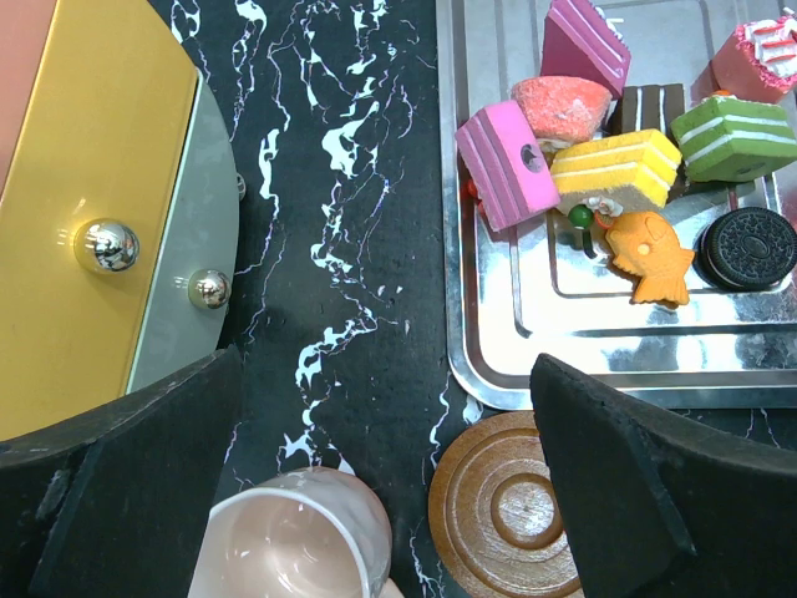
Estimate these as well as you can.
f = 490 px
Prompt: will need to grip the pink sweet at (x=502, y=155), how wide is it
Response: About 4.0 cm.

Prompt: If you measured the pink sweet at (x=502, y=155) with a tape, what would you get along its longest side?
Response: About 6.4 cm.

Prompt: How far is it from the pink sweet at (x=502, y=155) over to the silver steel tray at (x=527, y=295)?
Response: About 8.5 cm.

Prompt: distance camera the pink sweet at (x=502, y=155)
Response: About 26.7 cm.

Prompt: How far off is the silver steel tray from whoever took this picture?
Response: About 29.7 cm.

